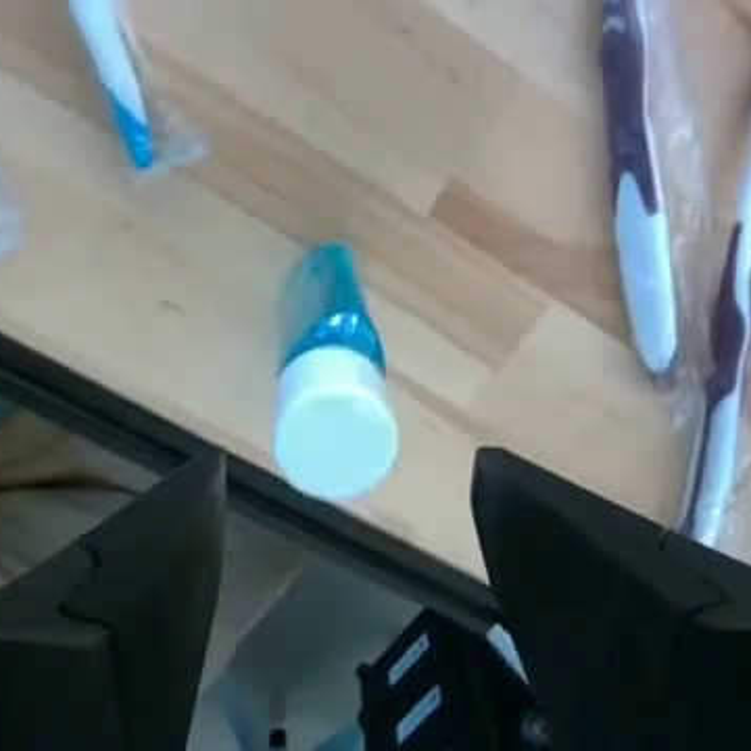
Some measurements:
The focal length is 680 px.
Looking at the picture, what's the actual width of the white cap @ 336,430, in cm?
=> Approximately 2.0 cm.
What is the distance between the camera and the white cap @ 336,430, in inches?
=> Close to 4.5 in.
